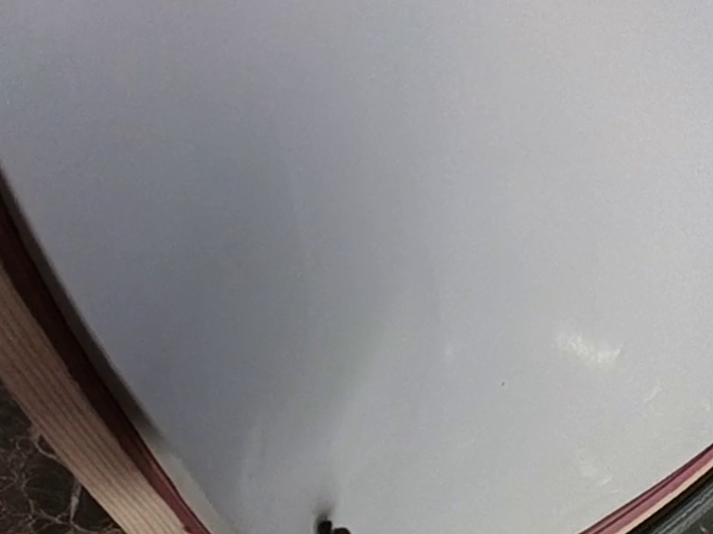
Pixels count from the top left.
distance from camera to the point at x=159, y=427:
0.10 m
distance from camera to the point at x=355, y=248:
0.11 m
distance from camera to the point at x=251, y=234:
0.10 m
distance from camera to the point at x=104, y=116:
0.08 m
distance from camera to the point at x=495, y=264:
0.12 m
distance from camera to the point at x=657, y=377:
0.18 m
